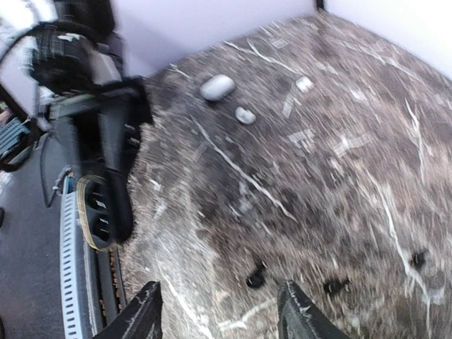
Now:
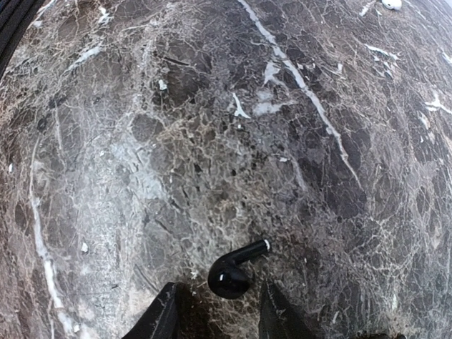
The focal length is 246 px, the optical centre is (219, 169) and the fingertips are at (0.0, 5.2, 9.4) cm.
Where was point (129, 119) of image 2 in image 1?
[193, 232]
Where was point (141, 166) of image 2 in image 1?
[205, 248]
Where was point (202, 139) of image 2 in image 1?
[223, 229]
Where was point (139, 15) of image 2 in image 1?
[174, 180]
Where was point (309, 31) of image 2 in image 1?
[255, 151]
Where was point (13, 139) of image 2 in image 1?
[142, 257]
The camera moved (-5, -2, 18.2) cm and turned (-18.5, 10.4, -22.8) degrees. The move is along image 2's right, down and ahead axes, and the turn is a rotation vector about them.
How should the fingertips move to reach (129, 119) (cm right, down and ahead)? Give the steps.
In image 1: (193, 232)
Lens distortion: too large to triangulate
Depth ~ 12.3 cm
Right of the camera ~ -4.8 cm
Down from the camera ~ -2.6 cm
Offset = (right, down, depth) - fingertips = (-4.8, -2.6, 12.3) - (0.0, 5.2, 9.4) = (-4.8, -7.8, 2.9) cm
Is that point where the fingertips would close? no
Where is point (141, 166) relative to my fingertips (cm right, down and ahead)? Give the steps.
In image 1: (205, 248)
Lens distortion: too large to triangulate
Depth ~ 11.5 cm
Right of the camera ~ -3.8 cm
Down from the camera ~ -0.2 cm
Offset = (right, down, depth) - fingertips = (-3.8, -0.2, 11.5) - (0.0, 5.2, 9.4) = (-3.8, -5.4, 2.1) cm
Is that point where the fingertips would close? no
